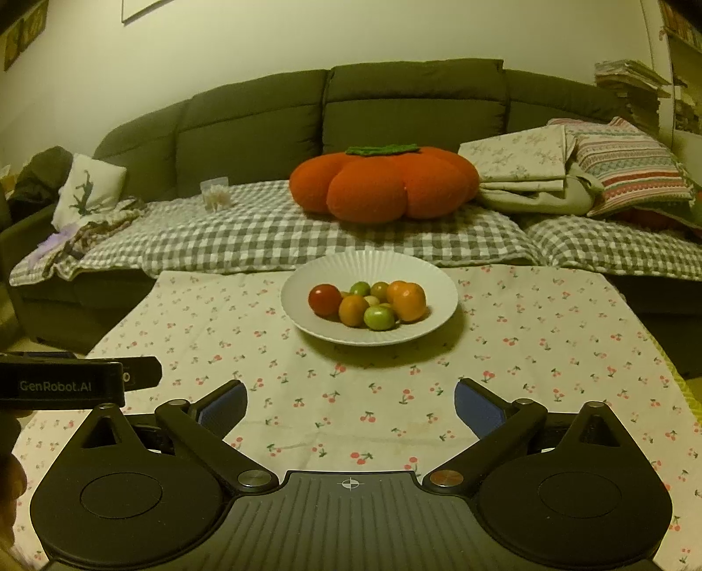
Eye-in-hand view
Work out which of the surface at x=507, y=345 and the surface at x=581, y=72 is closer to the camera. surface at x=507, y=345
In three-dimensional space, how far apart are the surface at x=581, y=72 and the surface at x=478, y=253? Give it in inches. A rough figure will do. 46
Does the camera see the surface at x=217, y=140 from a shorter distance than the surface at x=524, y=440? (yes/no) No.
Can you tell me which is farther away, the surface at x=478, y=253 or the surface at x=337, y=79? surface at x=337, y=79
How far does the camera sit from the surface at x=84, y=399? Give it in inches. A rough figure will do. 4
Determine the distance from the surface at x=507, y=345 to the surface at x=524, y=440. Give it in inches. A rough figure will do. 12
Roughly how far is the surface at x=337, y=79 from the surface at x=217, y=140 in the actual scene? Give it in inches. A rough figure will do. 18
